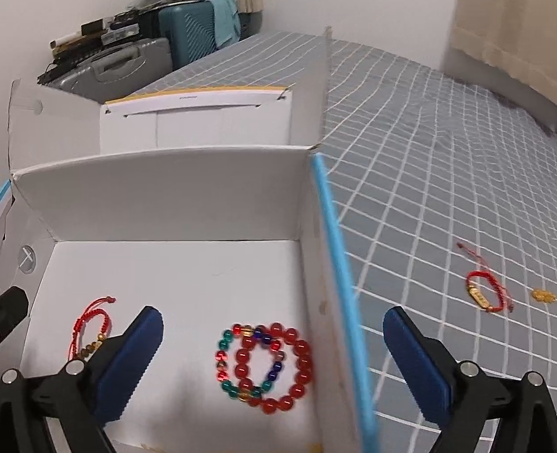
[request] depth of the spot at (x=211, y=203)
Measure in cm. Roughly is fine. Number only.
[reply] 25
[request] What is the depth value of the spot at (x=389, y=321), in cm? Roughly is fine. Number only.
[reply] 10
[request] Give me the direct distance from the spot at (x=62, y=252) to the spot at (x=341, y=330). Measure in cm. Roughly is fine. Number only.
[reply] 34
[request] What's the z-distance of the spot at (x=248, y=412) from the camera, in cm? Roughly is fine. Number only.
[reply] 18
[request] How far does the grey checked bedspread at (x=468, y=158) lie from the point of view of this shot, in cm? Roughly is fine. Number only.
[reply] 50
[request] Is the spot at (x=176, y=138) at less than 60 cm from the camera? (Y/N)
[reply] Y
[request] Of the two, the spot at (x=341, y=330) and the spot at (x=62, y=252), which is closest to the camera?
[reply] spot at (x=341, y=330)
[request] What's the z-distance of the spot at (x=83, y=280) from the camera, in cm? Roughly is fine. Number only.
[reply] 25
